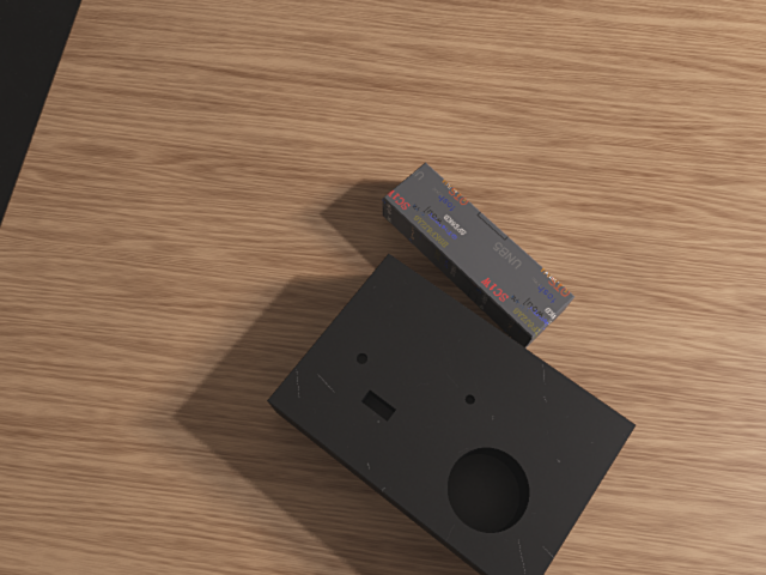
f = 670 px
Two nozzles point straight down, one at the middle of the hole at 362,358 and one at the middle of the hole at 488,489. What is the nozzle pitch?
0.08 m
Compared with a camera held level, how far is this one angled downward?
69°
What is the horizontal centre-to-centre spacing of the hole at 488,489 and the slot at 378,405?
0.06 m
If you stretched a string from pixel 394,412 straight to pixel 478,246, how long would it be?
0.10 m
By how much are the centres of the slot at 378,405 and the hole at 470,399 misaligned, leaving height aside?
0.04 m
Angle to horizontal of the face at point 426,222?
0°
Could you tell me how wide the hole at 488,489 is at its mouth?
0.04 m
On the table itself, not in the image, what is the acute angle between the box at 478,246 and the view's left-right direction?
47°
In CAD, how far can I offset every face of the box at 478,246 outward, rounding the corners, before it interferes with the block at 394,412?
0.01 m
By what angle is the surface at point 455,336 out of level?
0°
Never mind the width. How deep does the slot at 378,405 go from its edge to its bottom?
0.01 m
